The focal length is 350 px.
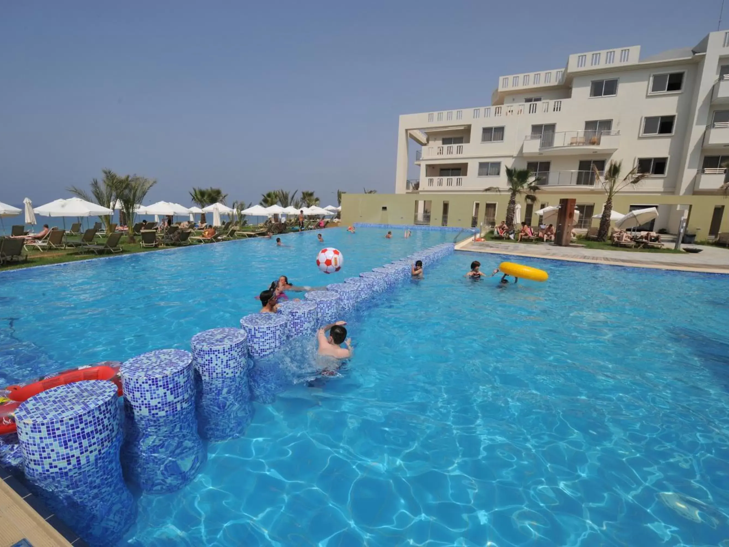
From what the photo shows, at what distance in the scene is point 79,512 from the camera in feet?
8.16

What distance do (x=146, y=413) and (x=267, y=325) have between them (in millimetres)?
1821

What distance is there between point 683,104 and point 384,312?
29628 millimetres

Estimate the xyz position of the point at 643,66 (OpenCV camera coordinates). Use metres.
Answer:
(19.02, -14.18, 25.13)

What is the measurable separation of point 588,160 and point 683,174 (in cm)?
557

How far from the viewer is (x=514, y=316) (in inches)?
321

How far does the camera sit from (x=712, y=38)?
23.2 m

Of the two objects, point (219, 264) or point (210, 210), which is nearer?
point (219, 264)

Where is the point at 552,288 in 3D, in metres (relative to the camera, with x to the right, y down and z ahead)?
(5.57, 0.44, 10.81)

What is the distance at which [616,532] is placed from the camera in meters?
2.97

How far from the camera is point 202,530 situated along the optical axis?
276 centimetres

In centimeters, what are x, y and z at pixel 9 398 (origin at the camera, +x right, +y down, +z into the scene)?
(-347, 122, 328)

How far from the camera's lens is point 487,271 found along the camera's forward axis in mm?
13008

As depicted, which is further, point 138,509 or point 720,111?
point 720,111

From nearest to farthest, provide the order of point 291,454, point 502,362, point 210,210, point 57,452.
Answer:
point 57,452 → point 291,454 → point 502,362 → point 210,210

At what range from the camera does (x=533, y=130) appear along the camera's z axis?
28.3 meters

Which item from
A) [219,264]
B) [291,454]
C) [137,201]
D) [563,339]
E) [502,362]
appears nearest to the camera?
[291,454]

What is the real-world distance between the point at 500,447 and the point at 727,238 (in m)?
26.0

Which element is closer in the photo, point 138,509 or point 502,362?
point 138,509

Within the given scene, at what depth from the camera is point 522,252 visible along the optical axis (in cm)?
1595

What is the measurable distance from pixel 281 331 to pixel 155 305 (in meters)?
4.88

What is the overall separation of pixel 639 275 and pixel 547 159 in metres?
18.4

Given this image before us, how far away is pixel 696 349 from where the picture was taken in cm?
675
